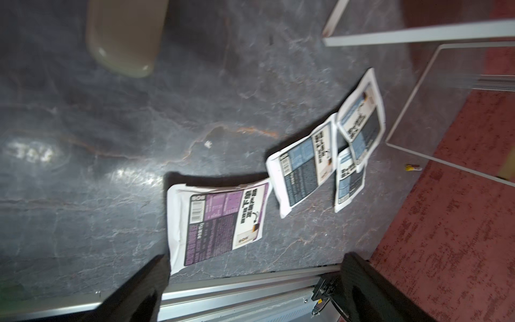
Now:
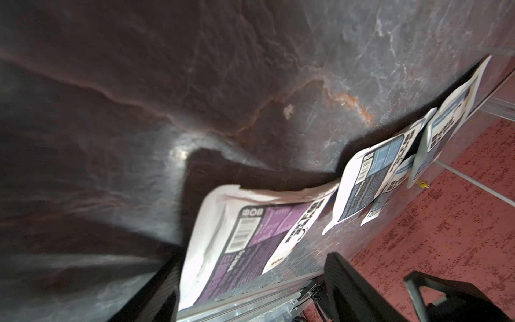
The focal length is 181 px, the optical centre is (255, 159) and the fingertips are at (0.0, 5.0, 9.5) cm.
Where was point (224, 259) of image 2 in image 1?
[191, 228]
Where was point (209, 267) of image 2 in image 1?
[184, 234]
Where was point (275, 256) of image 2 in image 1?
[238, 234]
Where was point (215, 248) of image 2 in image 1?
[183, 221]
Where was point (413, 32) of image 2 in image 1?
[271, 87]
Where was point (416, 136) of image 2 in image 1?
[335, 133]
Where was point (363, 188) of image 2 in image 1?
[297, 178]
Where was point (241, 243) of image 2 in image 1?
[198, 217]
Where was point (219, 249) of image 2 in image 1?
[185, 221]
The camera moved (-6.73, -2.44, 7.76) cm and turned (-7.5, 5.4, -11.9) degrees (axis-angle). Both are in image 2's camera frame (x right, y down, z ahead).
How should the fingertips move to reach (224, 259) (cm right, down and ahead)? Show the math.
Match in image 1: (191, 228)
Lens distortion: small
Without the rotation = (191, 228) rotated by (7.5, -5.4, 11.9) degrees = (163, 188)
Shift in y = 188 − 259 = -71 px
Pixels from centre = 188 − 159 = 29 px
Depth = (focal length × move down − pixels from centre × move ahead) / shift = (181 × (-2.44) − 29 × 7.76) / (-71) = (-441.64 − 225.04) / (-71) = -666.68 / (-71) = 9.4 cm
Right of the camera ≈ -1.6 cm
Down from the camera ≈ 4.8 cm
From the fingertips = (right, down, depth) − fingertips = (-1.6, 4.8, 9.4) − (0.0, 5.0, 9.5) = (-1.6, -0.2, -0.1) cm
Between the fingers? yes
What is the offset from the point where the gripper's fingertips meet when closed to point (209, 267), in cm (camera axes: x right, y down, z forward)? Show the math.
Match in image 1: (184, 234)
Lens distortion: small
Without the rotation = (184, 234) rotated by (7.5, -5.4, 11.9) degrees = (155, 193)
Shift in y = 193 − 267 = -74 px
Pixels from centre = 193 − 159 = 34 px
Depth = (focal length × move down − pixels from centre × move ahead) / shift = (181 × (-2.44) − 34 × 7.76) / (-74) = (-441.64 − 263.84) / (-74) = -705.48 / (-74) = 9.5 cm
Right of the camera ≈ -2.4 cm
Down from the camera ≈ 5.3 cm
From the fingertips = (right, down, depth) − fingertips = (-2.4, 5.3, 9.5) − (0.0, 5.0, 9.5) = (-2.4, 0.3, 0.0) cm
Between the fingers? maybe
